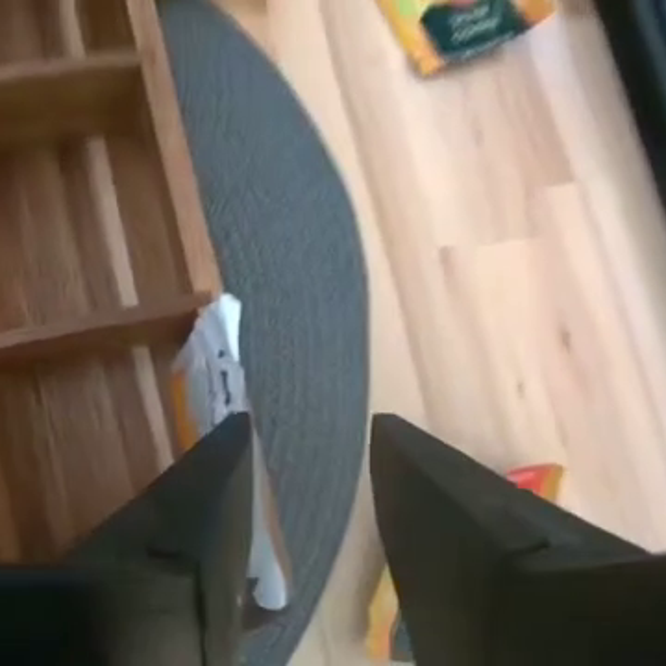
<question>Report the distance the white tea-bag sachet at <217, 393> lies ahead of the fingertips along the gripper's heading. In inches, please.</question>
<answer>roughly 0.9 in</answer>
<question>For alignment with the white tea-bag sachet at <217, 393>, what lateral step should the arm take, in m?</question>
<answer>0.020 m left</answer>
